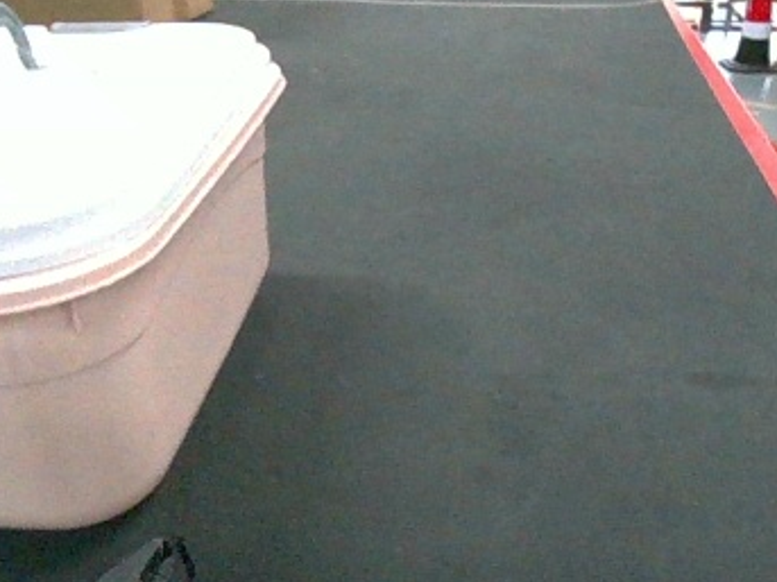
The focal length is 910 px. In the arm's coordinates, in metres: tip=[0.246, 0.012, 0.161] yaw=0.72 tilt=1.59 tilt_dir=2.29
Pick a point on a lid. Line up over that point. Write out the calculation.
Lid: at (12, 146)
Going straight down, the gripper lands: below the picture
Offset right in the picture ≈ -0.208 m
Offset up in the picture ≈ 0.310 m
Picture right, in the arm's axes = (cos(yaw), sin(yaw)) = (cos(0.72), sin(0.72)) = (0.752, 0.659)
Picture up, in the arm's axes = (-sin(yaw), cos(yaw)) = (-0.659, 0.752)
Move = offset right · picture right + offset up · picture up = -0.208 · (0.752, 0.659) + 0.310 · (-0.659, 0.752) = (-0.361, 0.096) m
Target = tip + move = (0.246, 0.012) + (-0.361, 0.096) = (-0.115, 0.108) m
Distance to move = √((-0.361)² + 0.096²) = 0.374 m
Already lined up (within 0.02 m)? 0.374 ≥ 0.02, so no
